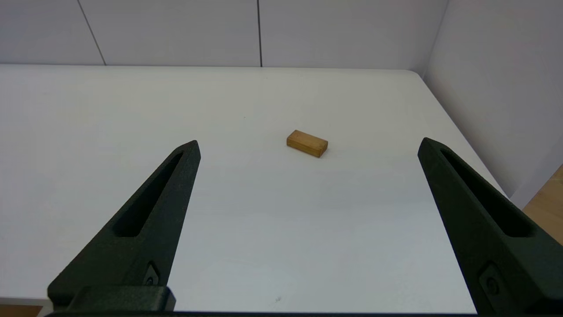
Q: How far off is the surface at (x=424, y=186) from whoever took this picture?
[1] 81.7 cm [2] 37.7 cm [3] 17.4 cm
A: 2
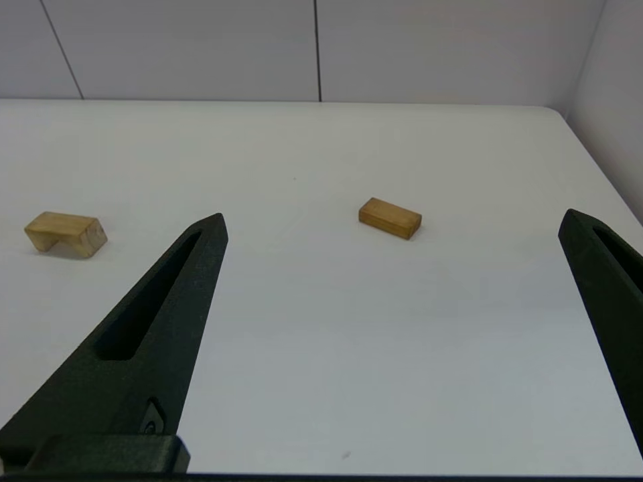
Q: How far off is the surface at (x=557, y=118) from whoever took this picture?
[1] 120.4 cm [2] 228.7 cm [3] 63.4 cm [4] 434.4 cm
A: 3
